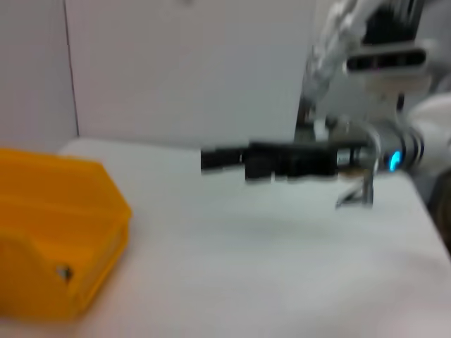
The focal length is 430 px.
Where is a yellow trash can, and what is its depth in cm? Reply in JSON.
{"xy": [56, 239], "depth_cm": 50.7}
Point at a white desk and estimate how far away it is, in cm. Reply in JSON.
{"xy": [246, 267], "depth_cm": 49.9}
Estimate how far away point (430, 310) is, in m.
0.456
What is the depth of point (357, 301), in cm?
46.3
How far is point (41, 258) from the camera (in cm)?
35.6
